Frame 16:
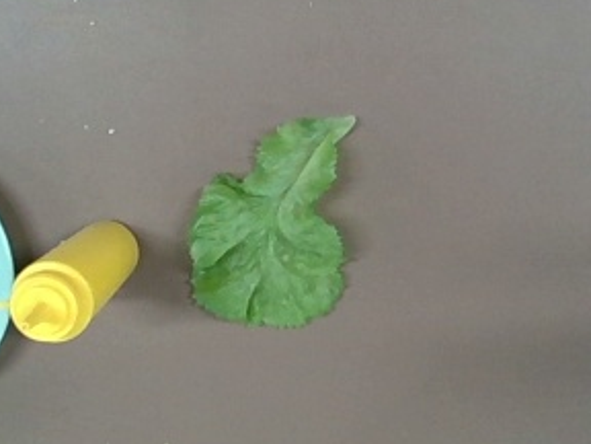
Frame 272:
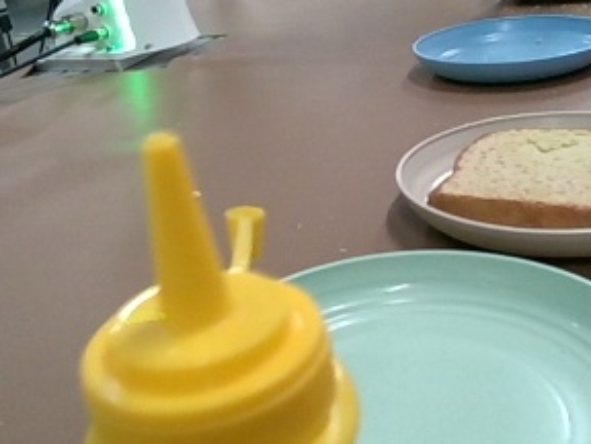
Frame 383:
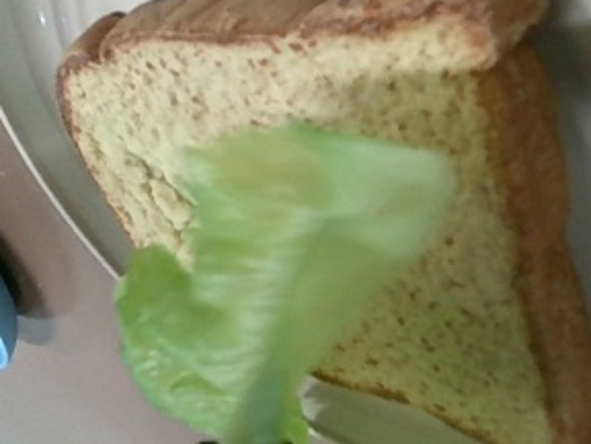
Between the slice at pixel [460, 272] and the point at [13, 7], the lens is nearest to the slice at pixel [460, 272].
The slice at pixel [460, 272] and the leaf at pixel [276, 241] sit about 39 mm from each other.
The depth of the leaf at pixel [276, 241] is 142 mm.
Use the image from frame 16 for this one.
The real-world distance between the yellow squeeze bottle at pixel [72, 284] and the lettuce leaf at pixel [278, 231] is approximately 171 mm.
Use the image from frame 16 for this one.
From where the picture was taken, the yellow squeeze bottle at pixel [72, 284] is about 446 mm away.
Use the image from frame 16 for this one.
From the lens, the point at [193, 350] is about 603 mm away.
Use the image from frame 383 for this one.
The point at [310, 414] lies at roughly 242 mm from the camera.
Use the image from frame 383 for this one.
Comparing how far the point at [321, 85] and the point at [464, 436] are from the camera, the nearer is the point at [321, 85].
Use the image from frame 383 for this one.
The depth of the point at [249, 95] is 164 mm.
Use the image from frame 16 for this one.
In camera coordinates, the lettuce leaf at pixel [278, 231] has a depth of 572 mm.
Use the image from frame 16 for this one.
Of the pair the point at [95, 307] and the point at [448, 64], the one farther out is the point at [448, 64].
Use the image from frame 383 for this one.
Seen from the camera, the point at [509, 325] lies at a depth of 157 mm.
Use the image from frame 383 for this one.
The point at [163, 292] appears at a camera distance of 154 mm.
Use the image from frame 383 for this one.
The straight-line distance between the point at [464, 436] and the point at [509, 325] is 62 mm.
